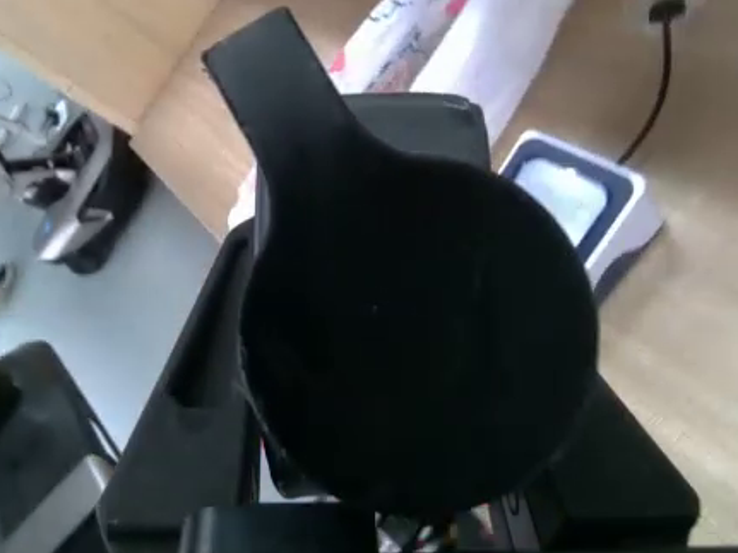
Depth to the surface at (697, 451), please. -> approx. 361 mm
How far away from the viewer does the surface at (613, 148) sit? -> approx. 444 mm
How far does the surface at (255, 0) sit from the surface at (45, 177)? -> approx. 1598 mm
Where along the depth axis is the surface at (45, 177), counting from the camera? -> approx. 1952 mm
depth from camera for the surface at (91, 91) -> approx. 753 mm
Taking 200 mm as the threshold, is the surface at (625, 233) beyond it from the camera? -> yes
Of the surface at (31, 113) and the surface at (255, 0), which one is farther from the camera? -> the surface at (31, 113)
